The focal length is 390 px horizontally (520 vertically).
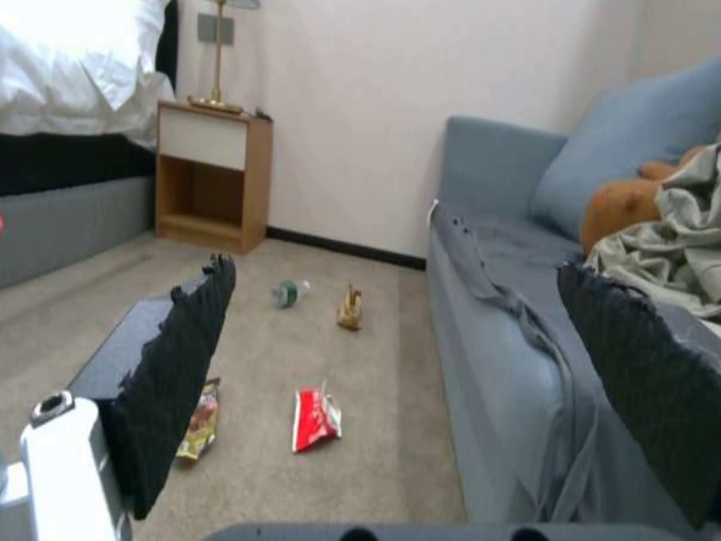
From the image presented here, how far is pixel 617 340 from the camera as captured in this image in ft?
0.312

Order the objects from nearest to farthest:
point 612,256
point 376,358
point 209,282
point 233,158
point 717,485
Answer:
point 717,485 < point 209,282 < point 612,256 < point 376,358 < point 233,158

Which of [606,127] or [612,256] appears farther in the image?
[606,127]

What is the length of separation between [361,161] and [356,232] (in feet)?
0.867

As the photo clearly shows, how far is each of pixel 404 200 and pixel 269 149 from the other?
68.4 centimetres

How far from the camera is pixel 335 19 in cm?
181.9

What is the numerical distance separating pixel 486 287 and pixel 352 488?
1.193 feet

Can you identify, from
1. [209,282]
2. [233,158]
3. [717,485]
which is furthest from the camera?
[233,158]

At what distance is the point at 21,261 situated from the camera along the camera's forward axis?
3.654ft

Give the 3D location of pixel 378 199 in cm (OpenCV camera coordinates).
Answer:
(9.1, -26.3, 193.2)

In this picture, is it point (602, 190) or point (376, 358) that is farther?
point (376, 358)

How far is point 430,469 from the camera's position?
31.06 inches

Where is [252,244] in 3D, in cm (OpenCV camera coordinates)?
(-49.5, -9.0, 179.8)

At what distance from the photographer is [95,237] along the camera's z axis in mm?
1386

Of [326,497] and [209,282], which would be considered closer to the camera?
[209,282]

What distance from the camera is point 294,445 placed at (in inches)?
29.97

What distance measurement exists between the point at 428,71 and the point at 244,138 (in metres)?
0.870

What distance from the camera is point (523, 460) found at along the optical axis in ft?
1.514

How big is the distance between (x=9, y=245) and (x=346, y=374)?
3.169 ft

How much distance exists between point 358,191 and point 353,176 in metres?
0.060

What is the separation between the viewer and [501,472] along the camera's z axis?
0.531 metres

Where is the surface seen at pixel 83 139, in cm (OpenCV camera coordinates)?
(-94.0, -33.5, 132.9)

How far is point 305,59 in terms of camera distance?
1.862 metres
